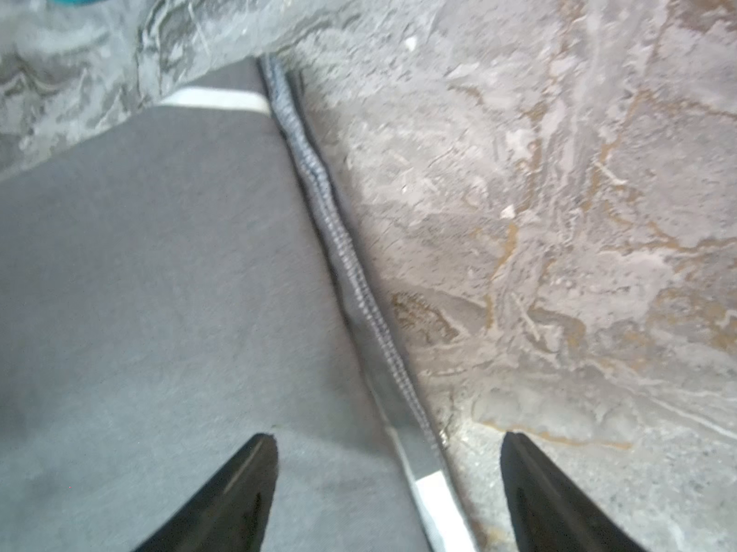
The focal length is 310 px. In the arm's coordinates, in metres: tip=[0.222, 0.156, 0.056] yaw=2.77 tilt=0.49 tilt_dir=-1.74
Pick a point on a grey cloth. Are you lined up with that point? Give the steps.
Grey cloth: at (158, 339)
Going straight down, the gripper lands at: (409, 398)
Error right in the image ≈ -0.100 m
Error up in the image ≈ 0.025 m
Image right, in the arm's axes = (cos(yaw), sin(yaw)) = (cos(2.77), sin(2.77)) = (-0.932, 0.363)
Image up, in the arm's axes = (-sin(yaw), cos(yaw)) = (-0.363, -0.932)
Move = error right · image right + error up · image up = -0.100 · (-0.932, 0.363) + 0.025 · (-0.363, -0.932) = (0.084, -0.060) m
Target = tip + move = (0.222, 0.156) + (0.084, -0.060) = (0.306, 0.096) m
Distance to move = √(0.084² + (-0.060)²) = 0.103 m
Lined up (within 0.02 m)? 0.103 ≥ 0.02, so no
